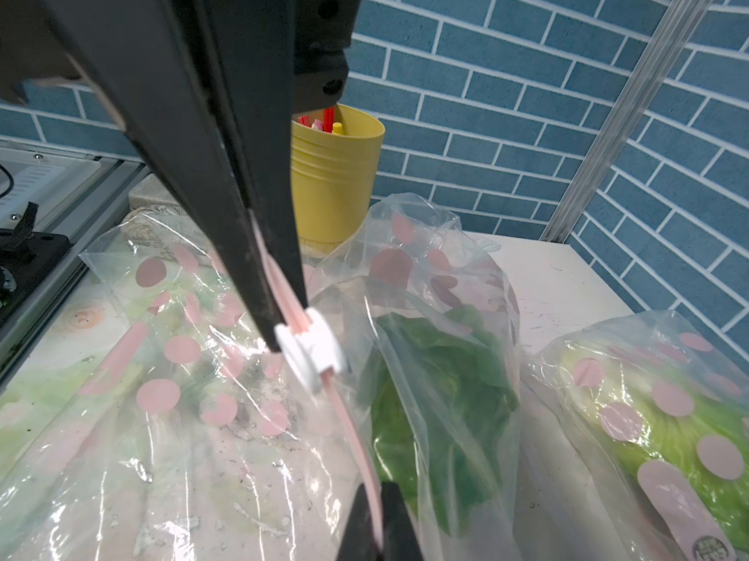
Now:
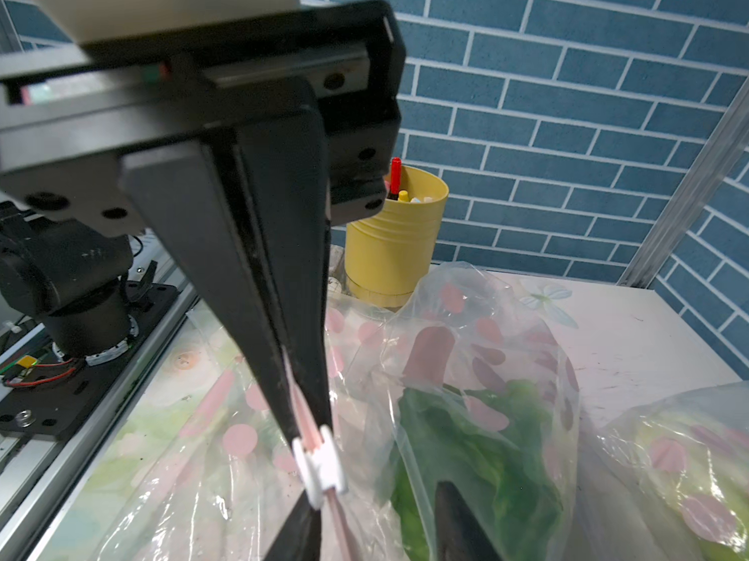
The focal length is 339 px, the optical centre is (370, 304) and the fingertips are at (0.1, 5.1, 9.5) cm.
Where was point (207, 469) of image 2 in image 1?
[118, 432]
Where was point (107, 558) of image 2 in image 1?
out of view
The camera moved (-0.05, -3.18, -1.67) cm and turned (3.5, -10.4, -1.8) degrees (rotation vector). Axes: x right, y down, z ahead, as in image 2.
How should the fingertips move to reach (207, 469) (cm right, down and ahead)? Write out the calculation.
Match in image 1: (118, 432)
Lens distortion: small, but non-square pixels can throw off triangulation
Estimated depth ≈ 28.0 cm
Right of the camera ≈ -13.5 cm
Down from the camera ≈ 12.7 cm
From the fingertips = (right, down, depth) - fingertips = (-13.5, 12.7, 28.0) - (0.1, 5.1, 9.5) = (-13.6, 7.6, 18.5) cm
Is that point where the fingertips would close? no
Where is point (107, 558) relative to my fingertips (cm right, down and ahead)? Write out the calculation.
Match in image 1: out of view, so can't triangulate
Estimated depth ≈ 23.1 cm
Right of the camera ≈ -18.0 cm
Down from the camera ≈ 16.2 cm
From the fingertips = (right, down, depth) - fingertips = (-18.0, 16.2, 23.1) - (0.1, 5.1, 9.5) = (-18.1, 11.1, 13.6) cm
Is that point where the fingertips would close? no
